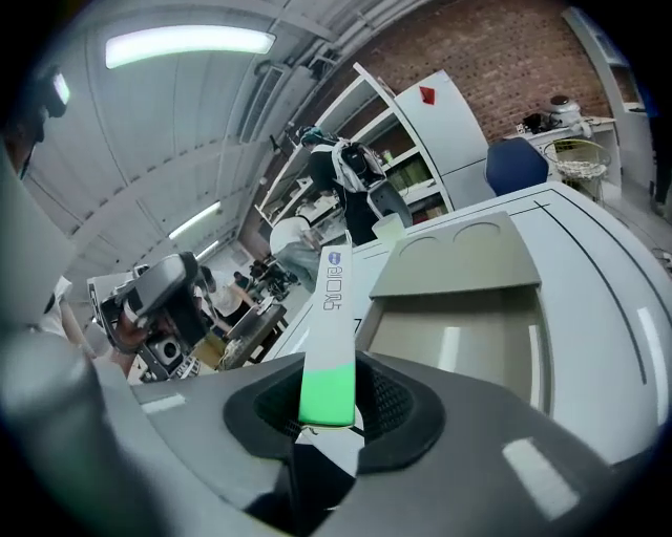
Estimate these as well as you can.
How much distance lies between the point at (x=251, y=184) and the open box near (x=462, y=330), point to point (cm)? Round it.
469

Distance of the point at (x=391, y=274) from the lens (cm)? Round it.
28

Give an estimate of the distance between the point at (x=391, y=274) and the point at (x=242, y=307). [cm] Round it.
194

